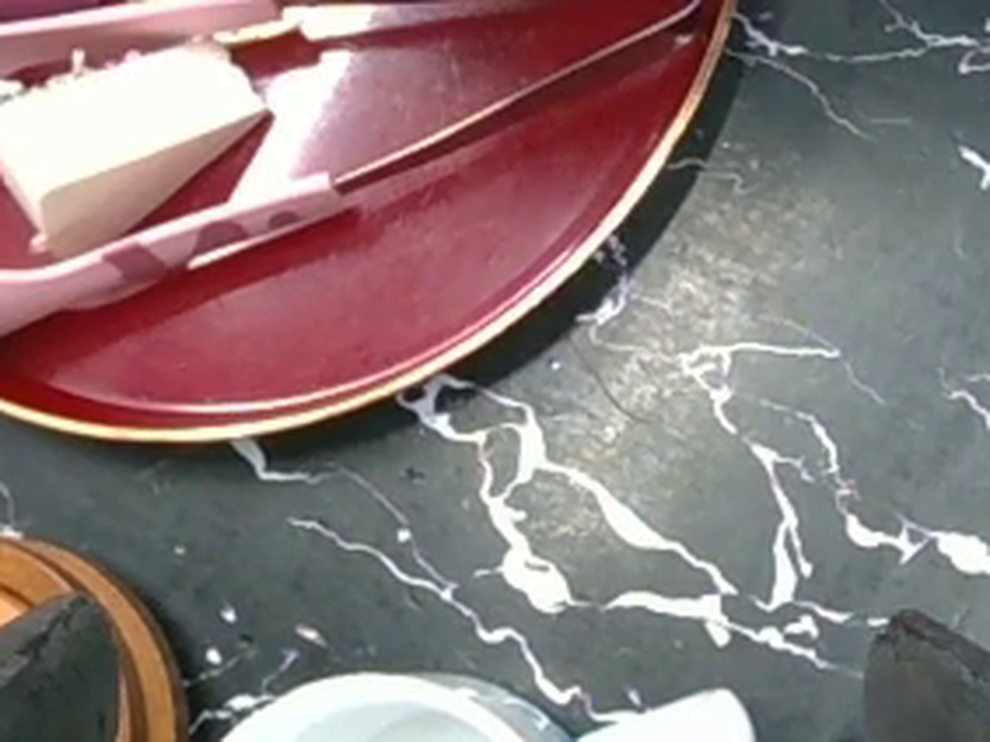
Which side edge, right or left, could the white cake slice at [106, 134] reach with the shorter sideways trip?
left
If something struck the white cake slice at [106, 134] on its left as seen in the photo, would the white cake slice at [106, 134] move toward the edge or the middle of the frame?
the middle
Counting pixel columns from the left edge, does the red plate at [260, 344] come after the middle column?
no
